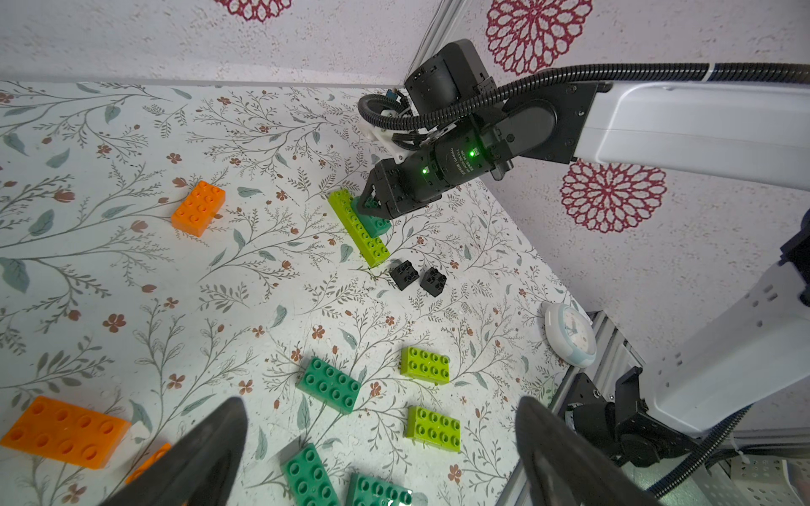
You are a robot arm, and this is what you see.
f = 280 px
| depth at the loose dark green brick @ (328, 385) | 307 mm |
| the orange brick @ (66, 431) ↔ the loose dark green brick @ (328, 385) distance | 203 mm |
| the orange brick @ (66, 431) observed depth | 214 mm |
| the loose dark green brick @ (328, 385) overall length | 63 mm |
